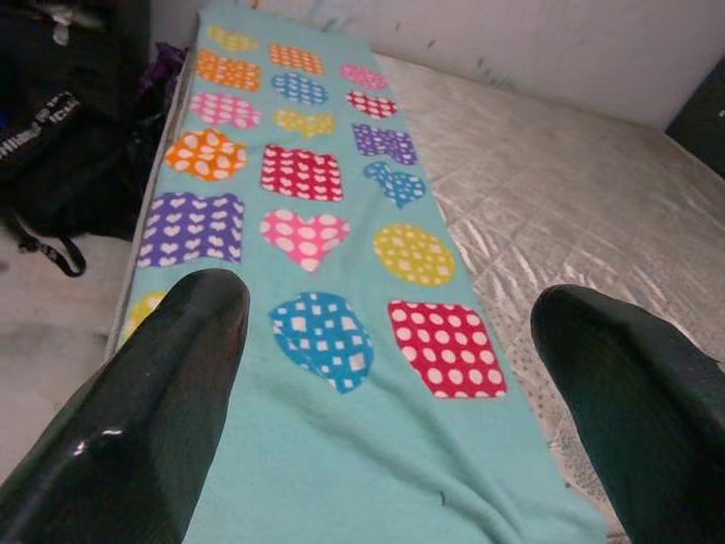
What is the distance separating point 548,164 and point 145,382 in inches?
50.37

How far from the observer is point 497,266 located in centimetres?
78.0

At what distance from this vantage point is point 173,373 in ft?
0.212

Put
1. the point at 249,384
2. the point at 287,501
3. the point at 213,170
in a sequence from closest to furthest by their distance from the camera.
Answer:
the point at 287,501
the point at 249,384
the point at 213,170

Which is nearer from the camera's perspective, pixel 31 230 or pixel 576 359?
pixel 576 359

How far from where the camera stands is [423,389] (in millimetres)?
518

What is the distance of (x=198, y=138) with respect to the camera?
743 mm

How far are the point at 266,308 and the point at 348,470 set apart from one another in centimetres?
20.4

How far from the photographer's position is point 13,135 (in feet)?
3.362

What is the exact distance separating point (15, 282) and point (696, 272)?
1430mm

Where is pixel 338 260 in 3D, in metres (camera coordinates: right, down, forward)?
(-0.047, -0.019, 0.649)

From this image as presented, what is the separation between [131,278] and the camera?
0.539 metres

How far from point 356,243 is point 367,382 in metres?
0.241

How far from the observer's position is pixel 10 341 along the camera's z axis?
33.40 inches

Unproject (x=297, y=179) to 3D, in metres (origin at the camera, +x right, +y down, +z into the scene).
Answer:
(-0.122, -0.154, 0.762)

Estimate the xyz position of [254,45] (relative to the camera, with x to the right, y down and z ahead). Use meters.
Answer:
(-0.282, -0.546, 1.106)

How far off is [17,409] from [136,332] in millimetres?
927

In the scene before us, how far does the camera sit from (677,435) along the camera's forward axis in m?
0.063

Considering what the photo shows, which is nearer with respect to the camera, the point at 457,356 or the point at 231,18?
the point at 457,356

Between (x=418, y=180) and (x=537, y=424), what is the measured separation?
50.6 cm

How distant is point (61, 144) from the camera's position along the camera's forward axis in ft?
3.338

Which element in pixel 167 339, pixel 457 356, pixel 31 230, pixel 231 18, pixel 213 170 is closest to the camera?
pixel 167 339

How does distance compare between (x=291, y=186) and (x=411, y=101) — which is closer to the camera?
(x=291, y=186)
